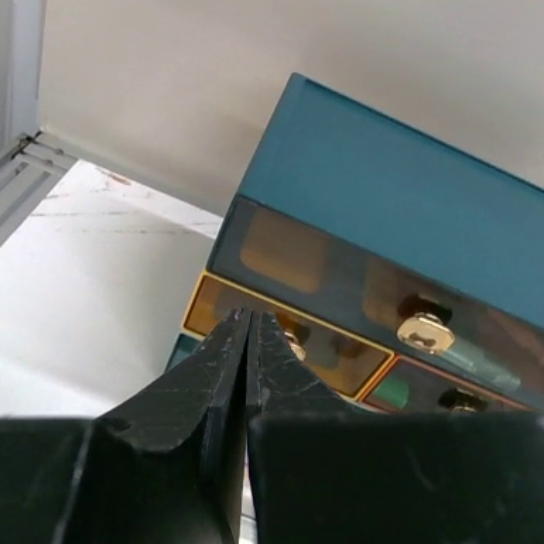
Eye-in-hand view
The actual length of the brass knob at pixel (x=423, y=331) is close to 39 millimetres.
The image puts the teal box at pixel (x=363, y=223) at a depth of 395 millimetres.
